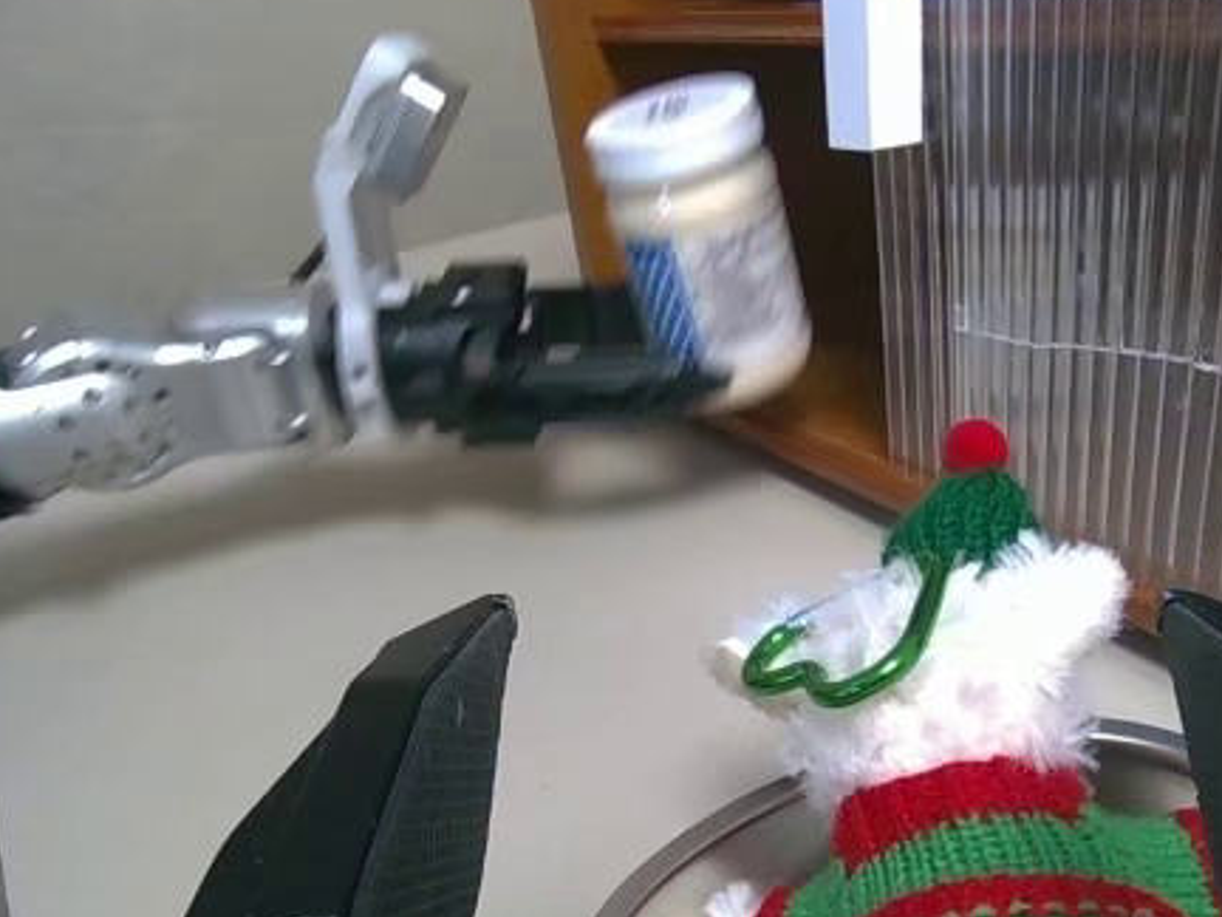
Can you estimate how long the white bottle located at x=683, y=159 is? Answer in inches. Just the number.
4

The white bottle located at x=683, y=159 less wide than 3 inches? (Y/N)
Y

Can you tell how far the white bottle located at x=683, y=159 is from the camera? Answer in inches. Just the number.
13

